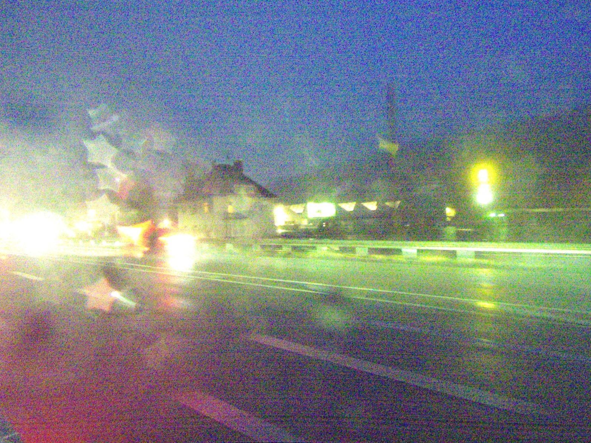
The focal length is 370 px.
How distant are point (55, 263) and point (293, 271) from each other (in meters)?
11.3

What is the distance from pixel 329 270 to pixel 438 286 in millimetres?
3838

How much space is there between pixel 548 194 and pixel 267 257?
3482cm

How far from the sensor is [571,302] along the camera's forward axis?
22.6 ft

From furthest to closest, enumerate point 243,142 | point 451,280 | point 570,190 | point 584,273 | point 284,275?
point 570,190, point 584,273, point 284,275, point 451,280, point 243,142

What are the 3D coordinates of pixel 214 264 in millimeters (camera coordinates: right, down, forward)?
(-3134, 1615, 14014)

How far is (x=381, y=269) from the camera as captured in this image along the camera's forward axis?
38.7 feet

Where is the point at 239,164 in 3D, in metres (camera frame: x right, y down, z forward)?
(-10.62, -10.41, 68.36)

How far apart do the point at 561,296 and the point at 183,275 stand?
376 inches

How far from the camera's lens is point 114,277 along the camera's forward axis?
1115 cm

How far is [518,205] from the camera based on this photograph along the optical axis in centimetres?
4173

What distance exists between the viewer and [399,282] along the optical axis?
9393 millimetres

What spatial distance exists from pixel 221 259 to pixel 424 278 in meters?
9.36

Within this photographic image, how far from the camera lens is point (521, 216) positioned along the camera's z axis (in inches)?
1617

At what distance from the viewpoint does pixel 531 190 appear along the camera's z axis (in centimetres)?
4241

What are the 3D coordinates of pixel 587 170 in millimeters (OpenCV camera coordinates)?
(32507, -5569, 43215)

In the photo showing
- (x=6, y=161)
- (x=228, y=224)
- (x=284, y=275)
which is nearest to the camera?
(x=6, y=161)

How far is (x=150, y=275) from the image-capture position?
11443 mm

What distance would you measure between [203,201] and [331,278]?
52.4 m

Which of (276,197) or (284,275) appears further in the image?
(276,197)

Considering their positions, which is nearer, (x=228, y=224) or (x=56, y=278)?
(x=56, y=278)

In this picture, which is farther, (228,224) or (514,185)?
(228,224)

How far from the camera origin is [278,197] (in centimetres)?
6696
